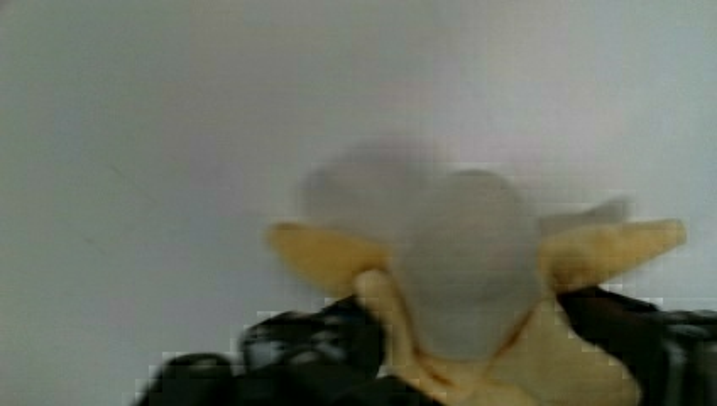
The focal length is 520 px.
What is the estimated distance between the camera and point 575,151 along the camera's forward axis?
6.36 inches

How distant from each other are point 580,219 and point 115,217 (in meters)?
0.146

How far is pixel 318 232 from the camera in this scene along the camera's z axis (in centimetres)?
16.2

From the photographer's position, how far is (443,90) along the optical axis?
165 mm

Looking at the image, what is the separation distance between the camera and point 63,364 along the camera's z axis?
0.163 m

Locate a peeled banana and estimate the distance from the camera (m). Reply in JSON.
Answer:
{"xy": [472, 254], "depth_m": 0.153}

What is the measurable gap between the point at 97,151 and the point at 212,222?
4.4 cm

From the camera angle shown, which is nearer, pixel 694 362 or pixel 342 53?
pixel 694 362

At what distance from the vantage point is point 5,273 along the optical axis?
0.167 metres

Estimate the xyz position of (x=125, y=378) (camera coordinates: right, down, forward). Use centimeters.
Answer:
(-7.5, 5.6, 16.3)

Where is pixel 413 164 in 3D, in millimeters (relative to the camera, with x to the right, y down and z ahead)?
(15, -10, 164)

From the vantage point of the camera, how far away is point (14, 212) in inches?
6.64

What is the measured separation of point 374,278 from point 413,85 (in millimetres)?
62

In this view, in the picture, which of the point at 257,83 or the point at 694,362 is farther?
the point at 257,83

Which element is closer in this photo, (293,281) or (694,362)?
(694,362)

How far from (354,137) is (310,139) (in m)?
0.014

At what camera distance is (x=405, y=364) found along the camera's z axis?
148 millimetres

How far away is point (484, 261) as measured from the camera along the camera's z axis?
151 mm
